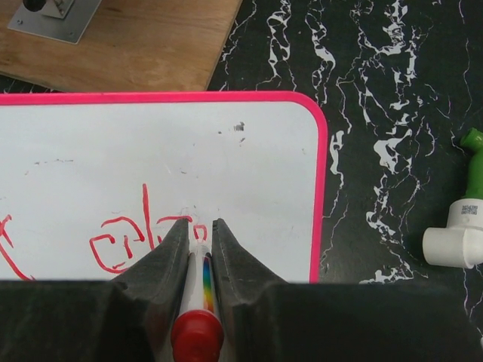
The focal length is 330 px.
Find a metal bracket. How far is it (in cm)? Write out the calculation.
Pixel: (64, 29)
Opposite edges: (10, 21), (89, 21)
Span in pixels = 89 - 10 = 79 px
True span ≈ 10.4 cm
Depth = focal length · true span / span in pixels = 330 · 10.4 / 79 = 43.4 cm
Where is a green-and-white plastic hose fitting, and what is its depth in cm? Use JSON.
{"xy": [458, 245], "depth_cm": 27.1}
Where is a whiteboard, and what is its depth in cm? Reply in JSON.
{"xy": [49, 181], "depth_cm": 17.0}
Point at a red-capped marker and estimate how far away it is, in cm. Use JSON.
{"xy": [198, 331], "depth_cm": 7.5}
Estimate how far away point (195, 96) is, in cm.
17.1
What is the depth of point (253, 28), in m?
0.409
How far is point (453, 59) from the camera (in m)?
0.380
